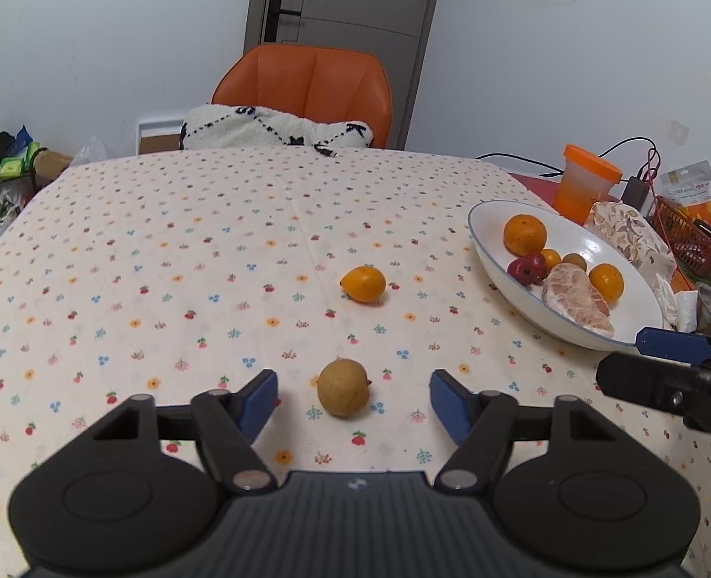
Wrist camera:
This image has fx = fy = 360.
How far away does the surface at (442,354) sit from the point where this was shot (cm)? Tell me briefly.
The surface at (442,354) sits 21.1cm from the camera.
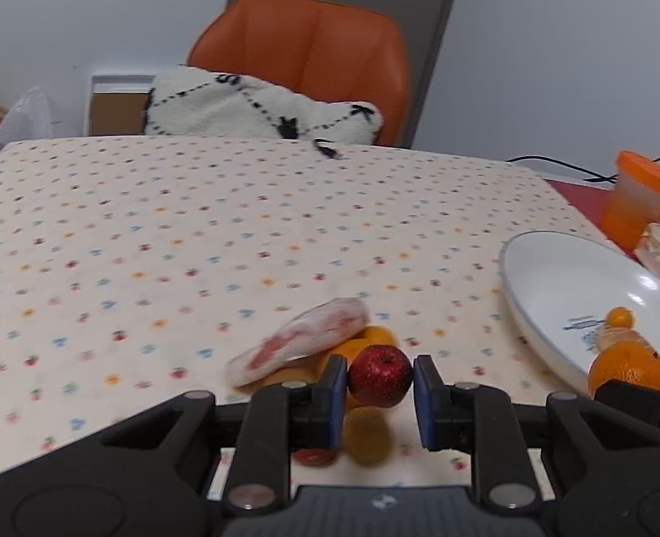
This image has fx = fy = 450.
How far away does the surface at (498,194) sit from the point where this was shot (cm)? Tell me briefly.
The surface at (498,194) sits 50.9cm from the camera.
